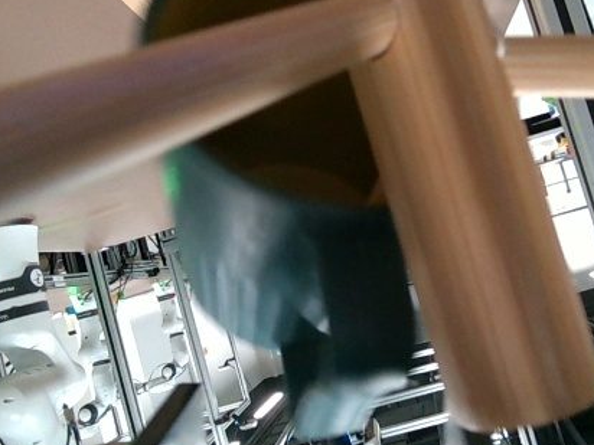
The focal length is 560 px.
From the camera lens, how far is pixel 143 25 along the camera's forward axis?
135 millimetres

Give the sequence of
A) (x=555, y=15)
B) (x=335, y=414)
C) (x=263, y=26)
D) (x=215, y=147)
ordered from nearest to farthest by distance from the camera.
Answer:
(x=263, y=26) → (x=215, y=147) → (x=335, y=414) → (x=555, y=15)

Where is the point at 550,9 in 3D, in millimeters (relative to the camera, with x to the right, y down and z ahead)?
(237, -201, 498)

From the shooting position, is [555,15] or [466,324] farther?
[555,15]

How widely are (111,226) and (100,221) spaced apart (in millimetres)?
105

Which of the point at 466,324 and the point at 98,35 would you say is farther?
the point at 98,35

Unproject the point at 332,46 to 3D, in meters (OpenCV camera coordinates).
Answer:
(0.005, -0.025, 0.079)

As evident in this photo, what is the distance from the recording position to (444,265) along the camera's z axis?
82mm

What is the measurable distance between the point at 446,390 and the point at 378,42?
0.056 m

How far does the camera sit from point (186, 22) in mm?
131

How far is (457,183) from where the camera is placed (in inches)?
3.17

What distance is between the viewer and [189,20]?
0.431ft

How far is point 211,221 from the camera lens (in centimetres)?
12.1

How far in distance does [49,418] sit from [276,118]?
113.9cm

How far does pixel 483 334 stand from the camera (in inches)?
3.10

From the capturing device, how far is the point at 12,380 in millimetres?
1080

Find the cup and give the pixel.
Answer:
(286, 271)
